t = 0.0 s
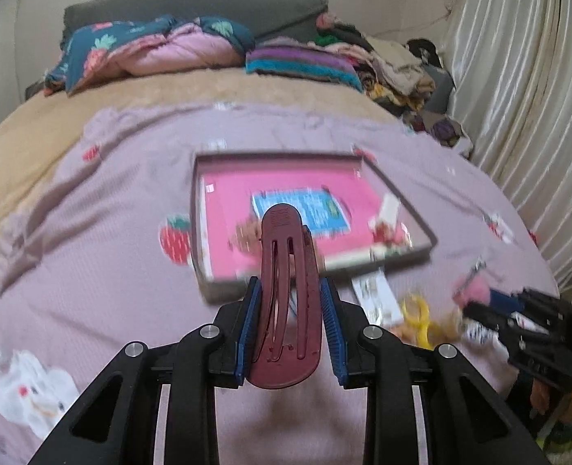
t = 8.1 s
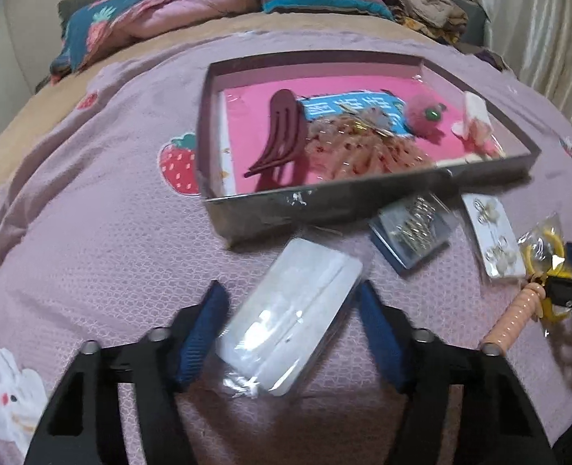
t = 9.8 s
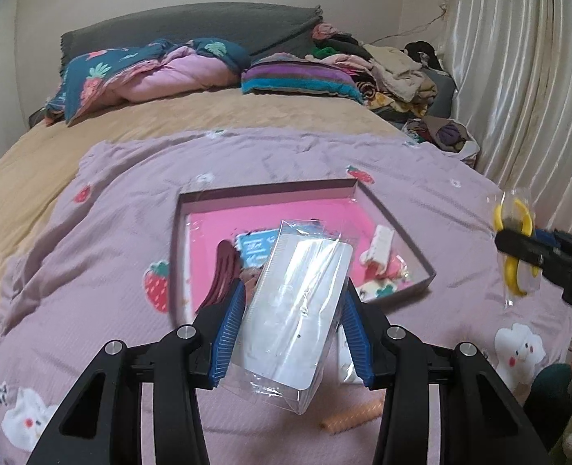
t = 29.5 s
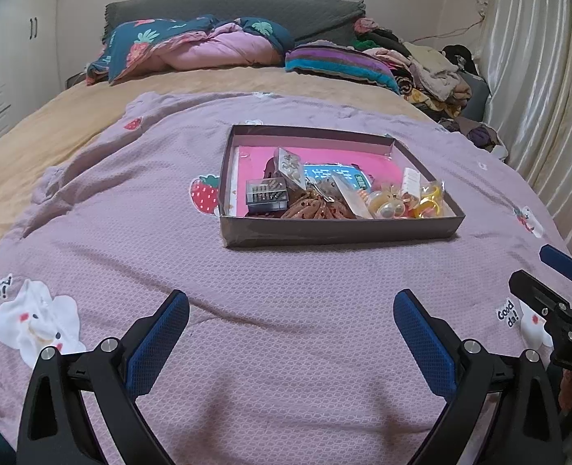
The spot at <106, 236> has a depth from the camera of 23 centimeters.
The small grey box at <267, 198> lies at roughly 26 centimeters from the camera.
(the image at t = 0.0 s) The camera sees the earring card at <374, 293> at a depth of 25 centimeters.
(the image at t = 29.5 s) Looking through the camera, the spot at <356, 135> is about 42 centimeters away.
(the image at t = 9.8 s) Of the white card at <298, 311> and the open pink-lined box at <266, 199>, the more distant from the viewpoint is the open pink-lined box.
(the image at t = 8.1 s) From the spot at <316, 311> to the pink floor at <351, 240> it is 5 centimeters.
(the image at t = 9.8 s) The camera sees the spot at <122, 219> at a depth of 32 centimeters.
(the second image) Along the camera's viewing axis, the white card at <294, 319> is 10 centimeters out.
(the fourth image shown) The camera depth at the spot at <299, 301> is 21 centimeters.
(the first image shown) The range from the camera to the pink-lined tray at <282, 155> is 40 centimeters.
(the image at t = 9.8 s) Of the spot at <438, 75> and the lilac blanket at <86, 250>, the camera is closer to the lilac blanket at <86, 250>.
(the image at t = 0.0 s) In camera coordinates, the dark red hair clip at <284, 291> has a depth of 12 centimeters.
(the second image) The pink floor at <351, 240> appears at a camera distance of 14 centimeters.
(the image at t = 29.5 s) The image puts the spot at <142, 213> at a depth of 26 centimeters.
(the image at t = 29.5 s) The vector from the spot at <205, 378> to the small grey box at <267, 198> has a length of 18 centimeters.
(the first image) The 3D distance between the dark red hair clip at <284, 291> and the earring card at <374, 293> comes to 17 centimeters.
